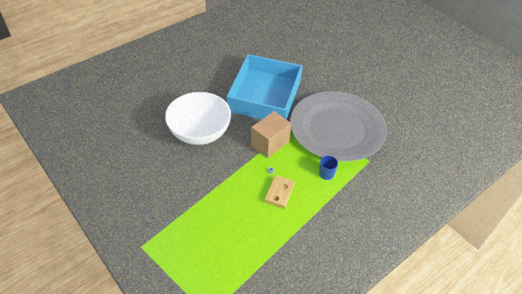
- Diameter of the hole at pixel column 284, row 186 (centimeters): 1.7
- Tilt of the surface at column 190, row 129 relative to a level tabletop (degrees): 3
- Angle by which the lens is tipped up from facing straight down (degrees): 41
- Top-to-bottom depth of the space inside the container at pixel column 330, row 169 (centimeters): 3.5
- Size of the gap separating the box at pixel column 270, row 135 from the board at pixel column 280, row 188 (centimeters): 6.4
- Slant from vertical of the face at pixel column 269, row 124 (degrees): 90
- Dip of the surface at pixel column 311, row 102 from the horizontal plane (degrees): 18
